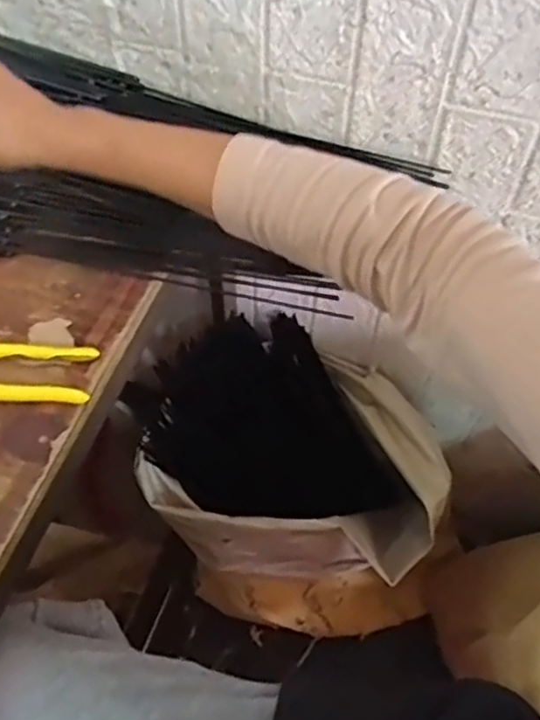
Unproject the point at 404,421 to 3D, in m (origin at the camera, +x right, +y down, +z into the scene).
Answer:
(0.162, 0.073, 0.834)

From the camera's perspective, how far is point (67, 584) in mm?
1046

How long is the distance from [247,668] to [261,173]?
0.96 metres

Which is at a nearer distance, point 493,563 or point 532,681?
point 532,681

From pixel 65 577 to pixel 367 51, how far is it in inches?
34.27

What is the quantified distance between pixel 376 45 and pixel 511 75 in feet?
0.34

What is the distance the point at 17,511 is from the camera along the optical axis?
0.46m

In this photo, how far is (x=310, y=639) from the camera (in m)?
1.06

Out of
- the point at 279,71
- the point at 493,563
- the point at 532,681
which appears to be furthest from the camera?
the point at 493,563

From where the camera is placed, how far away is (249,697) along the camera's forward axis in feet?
1.68

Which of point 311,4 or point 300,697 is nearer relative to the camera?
point 311,4

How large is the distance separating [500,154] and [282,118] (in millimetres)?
191

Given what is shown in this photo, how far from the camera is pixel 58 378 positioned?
51.9cm

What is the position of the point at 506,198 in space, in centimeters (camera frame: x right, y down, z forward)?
(20.7, -14.3, 59.7)

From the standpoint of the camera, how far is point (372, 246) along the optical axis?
377 millimetres

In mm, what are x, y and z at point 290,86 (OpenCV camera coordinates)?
(17, -239, 577)

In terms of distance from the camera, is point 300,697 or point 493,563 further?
point 300,697

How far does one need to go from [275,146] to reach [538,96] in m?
0.24

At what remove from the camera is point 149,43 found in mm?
585

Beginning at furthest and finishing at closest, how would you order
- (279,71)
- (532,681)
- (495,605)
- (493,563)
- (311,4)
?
1. (493,563)
2. (495,605)
3. (532,681)
4. (279,71)
5. (311,4)

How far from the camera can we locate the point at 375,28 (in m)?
0.51

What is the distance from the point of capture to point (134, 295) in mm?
557

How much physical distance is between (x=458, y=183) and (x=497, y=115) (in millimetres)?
76
